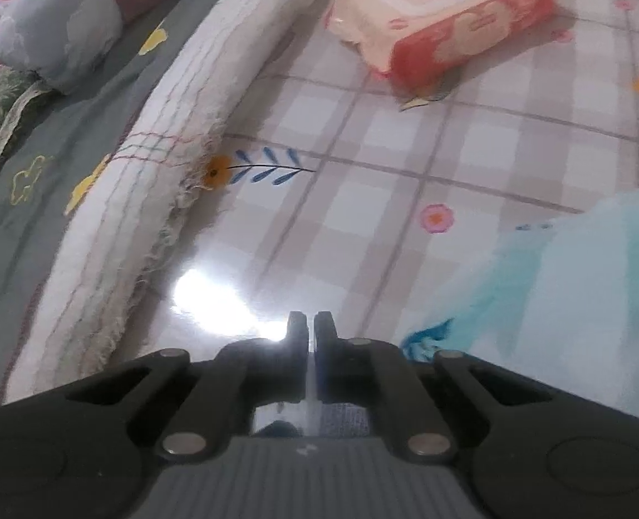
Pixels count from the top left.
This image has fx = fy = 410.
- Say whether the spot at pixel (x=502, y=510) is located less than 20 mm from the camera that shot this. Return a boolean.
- False
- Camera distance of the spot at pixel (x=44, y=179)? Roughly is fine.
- Approx. 352 mm.
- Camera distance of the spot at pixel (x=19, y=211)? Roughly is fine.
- Approx. 363 mm.
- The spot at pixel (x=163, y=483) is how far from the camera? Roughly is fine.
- Approx. 50 mm.
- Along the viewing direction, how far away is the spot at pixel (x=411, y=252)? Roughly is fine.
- Approx. 254 mm.
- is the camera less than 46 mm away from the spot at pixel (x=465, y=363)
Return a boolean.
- False
